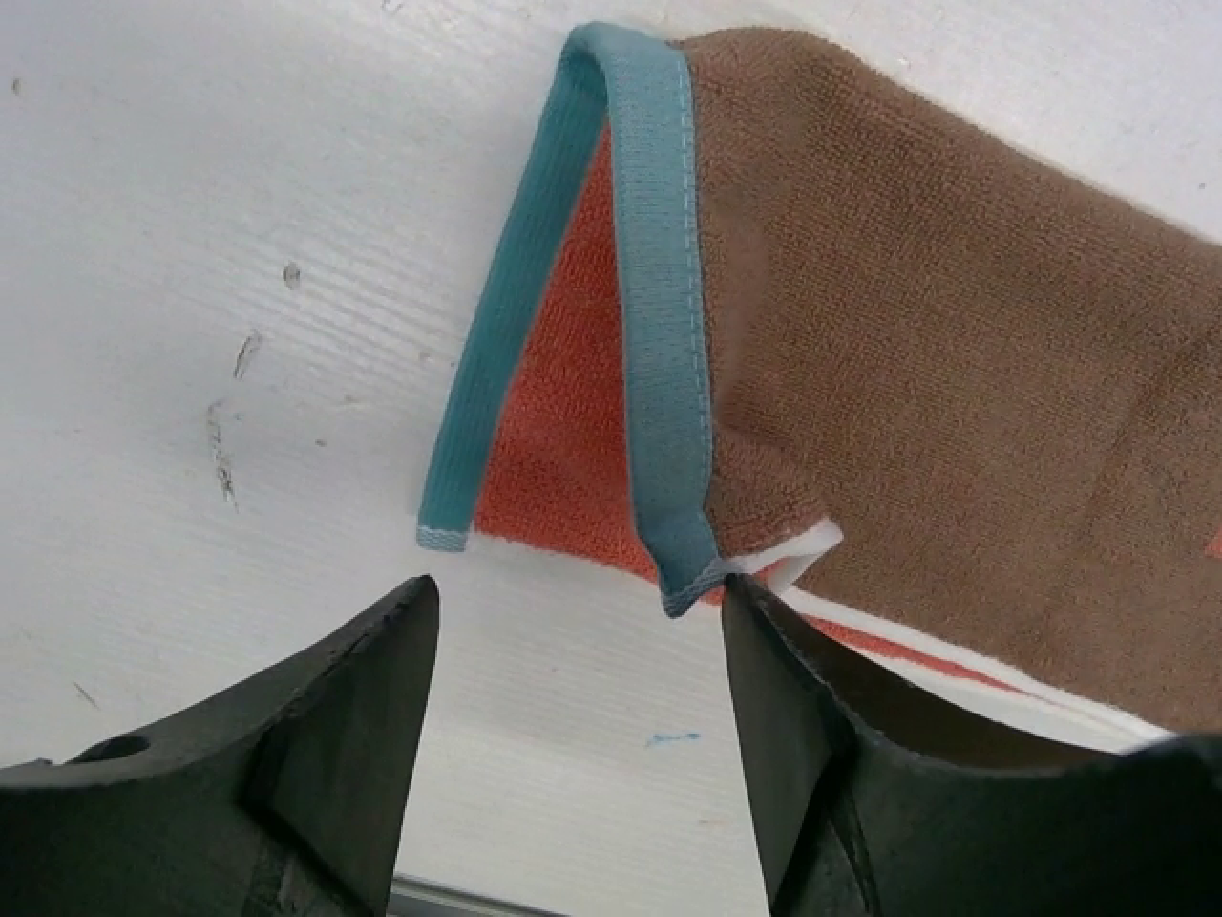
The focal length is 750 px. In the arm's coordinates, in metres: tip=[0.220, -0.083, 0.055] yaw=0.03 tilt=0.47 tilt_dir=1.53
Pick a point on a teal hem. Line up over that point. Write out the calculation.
Teal hem: pixel (625, 77)
Spot straight below the gripper: (582, 498)
Error right in the image ≈ 0.009 m
Error up in the image ≈ 0.094 m
Image right, in the arm's axes = (cos(yaw), sin(yaw)) = (cos(0.03), sin(0.03)) = (1.000, 0.030)
Image up, in the arm's axes = (-sin(yaw), cos(yaw)) = (-0.030, 1.000)
Move = error right · image right + error up · image up = 0.009 · (1.000, 0.030) + 0.094 · (-0.030, 1.000) = (0.006, 0.094) m
New position = tip + move = (0.220, -0.083) + (0.006, 0.094) = (0.226, 0.011) m
Distance to move = √(0.006² + 0.094²) = 0.094 m
Lined up before moving (within 0.02 m)? 0.094 ≥ 0.02, so no
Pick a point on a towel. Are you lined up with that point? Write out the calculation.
Towel: pixel (808, 339)
Spot straight below the gripper: (582, 498)
Error right in the image ≈ 0.053 m
Error up in the image ≈ 0.041 m
Image right, in the arm's axes = (cos(yaw), sin(yaw)) = (cos(0.03), sin(0.03)) = (1.000, 0.030)
Image up, in the arm's axes = (-sin(yaw), cos(yaw)) = (-0.030, 1.000)
Move = error right · image right + error up · image up = 0.053 · (1.000, 0.030) + 0.041 · (-0.030, 1.000) = (0.052, 0.043) m
New position = tip + move = (0.220, -0.083) + (0.052, 0.043) = (0.272, -0.040) m
Distance to move = √(0.052² + 0.043²) = 0.067 m
Lined up (within 0.02 m)? 0.067 ≥ 0.02, so no
